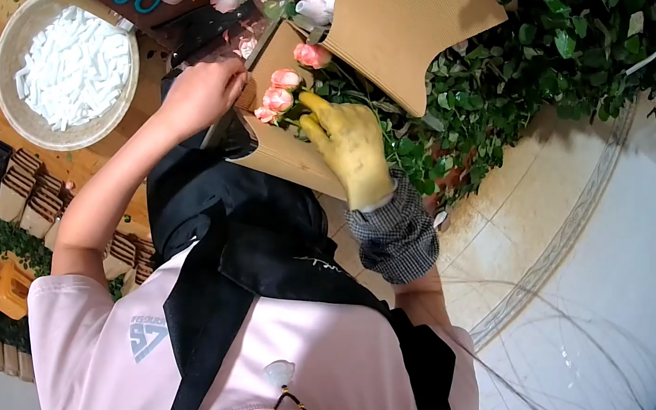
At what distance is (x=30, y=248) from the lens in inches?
35.44

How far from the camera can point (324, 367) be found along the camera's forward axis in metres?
0.200

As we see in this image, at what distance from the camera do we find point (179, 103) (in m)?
0.277

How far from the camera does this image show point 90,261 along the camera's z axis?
261 mm

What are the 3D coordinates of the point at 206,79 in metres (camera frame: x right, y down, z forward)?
(-0.134, -0.141, 0.282)

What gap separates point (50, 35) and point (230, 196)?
958 mm

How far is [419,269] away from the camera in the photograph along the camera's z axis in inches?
15.51

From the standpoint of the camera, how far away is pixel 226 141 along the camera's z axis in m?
0.475

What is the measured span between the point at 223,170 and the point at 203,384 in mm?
314

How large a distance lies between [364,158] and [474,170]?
2.605 feet

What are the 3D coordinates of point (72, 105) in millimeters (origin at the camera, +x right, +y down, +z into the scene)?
(-886, -328, 667)

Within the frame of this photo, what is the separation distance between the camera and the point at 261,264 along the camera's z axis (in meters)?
0.227

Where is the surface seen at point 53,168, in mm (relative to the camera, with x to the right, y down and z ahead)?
(-1342, -139, 928)

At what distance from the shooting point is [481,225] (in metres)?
1.038

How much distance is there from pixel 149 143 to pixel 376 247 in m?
0.322

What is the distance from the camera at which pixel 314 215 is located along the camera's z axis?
465 mm

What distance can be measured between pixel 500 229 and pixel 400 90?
2.932 feet
